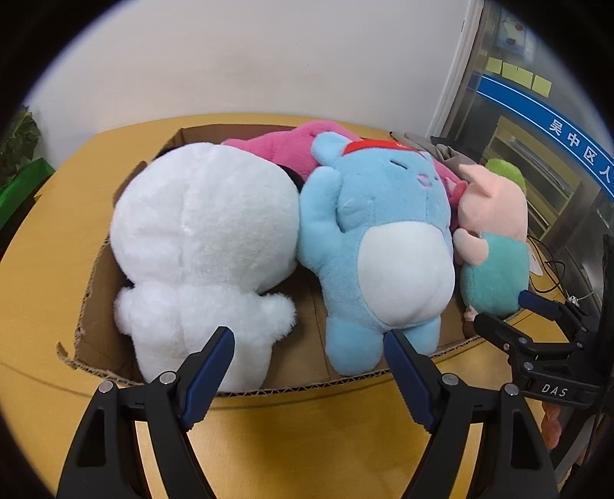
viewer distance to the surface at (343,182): 164 mm
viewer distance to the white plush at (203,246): 128 mm
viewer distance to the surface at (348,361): 162 mm
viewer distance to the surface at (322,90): 620 mm
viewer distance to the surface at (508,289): 177 mm
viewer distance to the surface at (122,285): 143 mm
